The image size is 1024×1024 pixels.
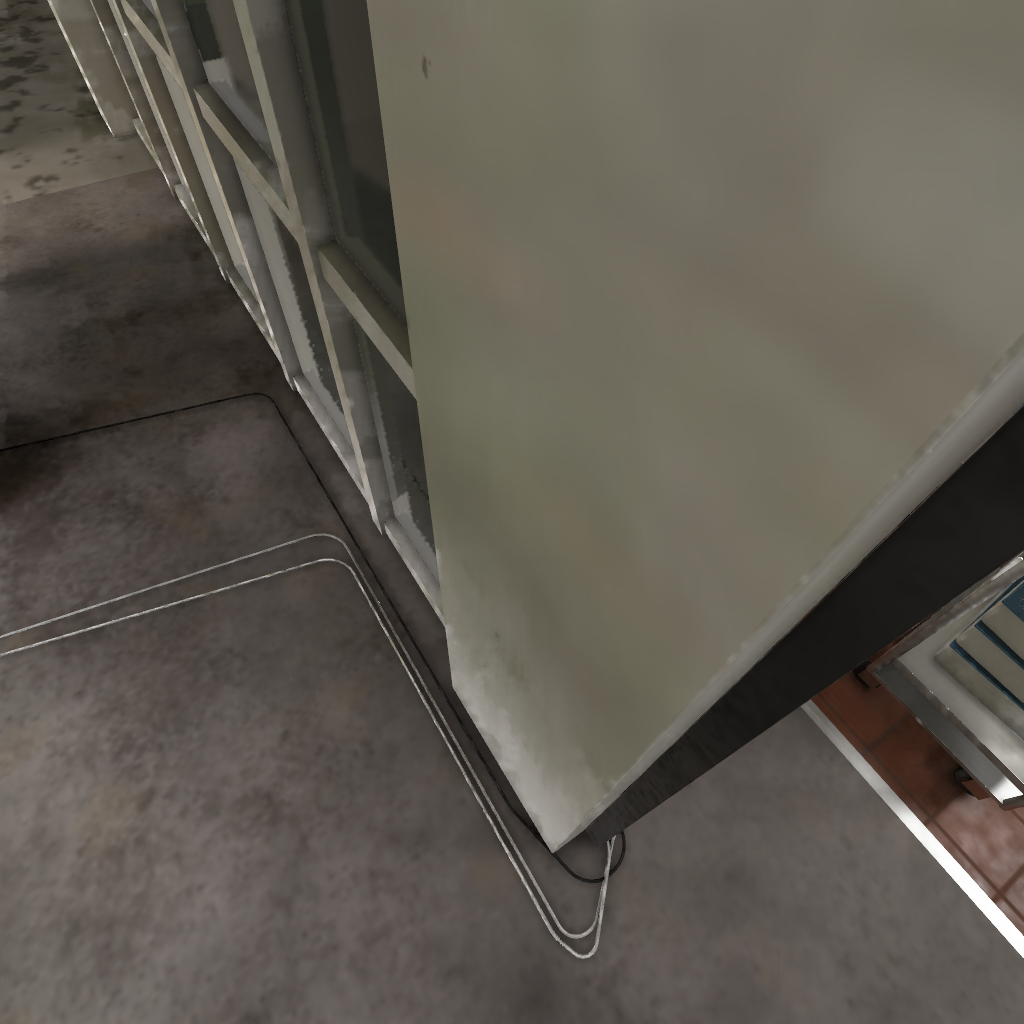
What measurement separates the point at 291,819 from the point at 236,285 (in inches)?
81.82

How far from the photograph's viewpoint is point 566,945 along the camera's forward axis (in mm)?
1401

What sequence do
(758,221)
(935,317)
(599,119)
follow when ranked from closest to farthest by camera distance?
(935,317) < (758,221) < (599,119)

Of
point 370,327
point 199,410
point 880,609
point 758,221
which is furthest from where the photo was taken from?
point 199,410

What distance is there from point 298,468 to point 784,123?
208.6cm

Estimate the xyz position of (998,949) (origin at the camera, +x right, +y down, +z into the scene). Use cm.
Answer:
(113.1, 101.7, 143.7)

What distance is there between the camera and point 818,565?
31.2 cm

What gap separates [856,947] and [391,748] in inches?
47.09

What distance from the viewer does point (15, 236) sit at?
2806mm

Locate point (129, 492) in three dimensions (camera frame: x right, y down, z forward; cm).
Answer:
(-127.1, -6.5, 205.4)

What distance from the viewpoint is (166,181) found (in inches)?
122.33

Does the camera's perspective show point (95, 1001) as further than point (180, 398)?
No

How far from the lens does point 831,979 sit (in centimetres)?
139.4

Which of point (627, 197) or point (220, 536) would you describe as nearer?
point (627, 197)

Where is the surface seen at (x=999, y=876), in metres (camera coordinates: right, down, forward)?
(1.200, 0.897, 1.522)

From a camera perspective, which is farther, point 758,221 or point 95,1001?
point 95,1001

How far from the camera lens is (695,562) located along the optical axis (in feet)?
1.324

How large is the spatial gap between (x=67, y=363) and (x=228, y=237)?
30.83 inches

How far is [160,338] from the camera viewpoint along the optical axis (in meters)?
2.471

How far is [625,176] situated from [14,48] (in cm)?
552.2

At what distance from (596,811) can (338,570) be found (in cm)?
114.3

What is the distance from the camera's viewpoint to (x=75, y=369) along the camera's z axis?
2.358 m

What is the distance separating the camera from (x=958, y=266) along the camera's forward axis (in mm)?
198
